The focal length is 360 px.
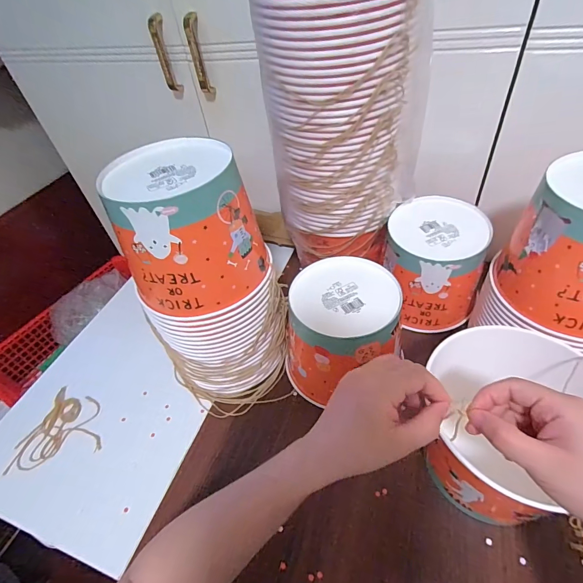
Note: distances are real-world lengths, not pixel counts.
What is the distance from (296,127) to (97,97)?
3.034 ft

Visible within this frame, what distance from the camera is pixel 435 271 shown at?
1.478 ft

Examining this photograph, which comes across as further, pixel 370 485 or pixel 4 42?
pixel 4 42

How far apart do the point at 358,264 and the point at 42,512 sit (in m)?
0.479

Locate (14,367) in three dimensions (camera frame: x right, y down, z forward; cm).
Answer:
(-74.8, 20.4, 96.0)

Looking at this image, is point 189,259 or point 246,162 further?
point 246,162

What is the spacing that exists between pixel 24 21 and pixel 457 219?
3.475ft

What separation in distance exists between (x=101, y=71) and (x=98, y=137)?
0.584 ft

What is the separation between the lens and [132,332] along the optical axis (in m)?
0.583

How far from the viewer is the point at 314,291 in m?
0.438

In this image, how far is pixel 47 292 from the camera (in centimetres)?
105.0

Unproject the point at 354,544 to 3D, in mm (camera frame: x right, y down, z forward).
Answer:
(64, 259, 363)

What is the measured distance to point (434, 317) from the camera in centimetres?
51.2

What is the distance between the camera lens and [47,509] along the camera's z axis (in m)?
0.416

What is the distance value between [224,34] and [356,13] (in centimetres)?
37.8

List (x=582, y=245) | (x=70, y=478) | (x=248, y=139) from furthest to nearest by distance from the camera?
1. (x=248, y=139)
2. (x=70, y=478)
3. (x=582, y=245)

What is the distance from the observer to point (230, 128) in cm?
64.4

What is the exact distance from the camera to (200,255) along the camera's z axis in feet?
1.112

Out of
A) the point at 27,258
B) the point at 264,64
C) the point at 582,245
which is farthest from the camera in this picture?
the point at 27,258

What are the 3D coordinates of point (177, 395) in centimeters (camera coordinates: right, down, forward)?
(-16.0, 14.6, 50.0)

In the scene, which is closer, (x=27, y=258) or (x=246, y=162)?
(x=246, y=162)

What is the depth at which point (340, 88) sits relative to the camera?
35.7 cm

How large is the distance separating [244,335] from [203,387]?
0.383 ft
